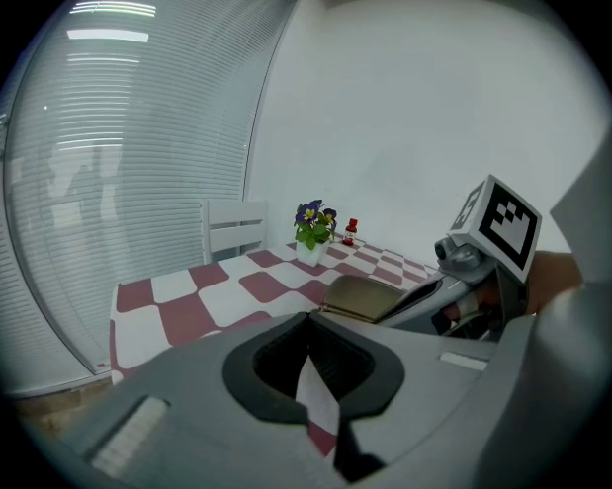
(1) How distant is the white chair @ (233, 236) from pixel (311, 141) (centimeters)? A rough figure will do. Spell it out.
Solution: Sixty-six centimetres
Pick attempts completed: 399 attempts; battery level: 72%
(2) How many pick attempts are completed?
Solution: 399 attempts
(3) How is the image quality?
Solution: The scene is evenly lit but slightly soft, with fisheye distortion and dark corners.
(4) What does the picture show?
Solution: A wide-angle gripper view of a table with a red and white checked cloth, a potted purple flower, a small red bottle-like object, a white chair and another device bearing a black and white marker.
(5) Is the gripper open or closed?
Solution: The gripper looks closed, with its jaw tips meeting.
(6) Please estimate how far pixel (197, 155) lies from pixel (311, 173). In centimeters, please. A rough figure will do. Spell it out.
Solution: Fifty-six centimetres
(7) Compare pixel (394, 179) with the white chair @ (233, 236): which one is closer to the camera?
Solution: Pixel (394, 179)
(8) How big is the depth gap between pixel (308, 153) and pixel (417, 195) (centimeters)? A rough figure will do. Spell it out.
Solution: Twenty-four centimetres
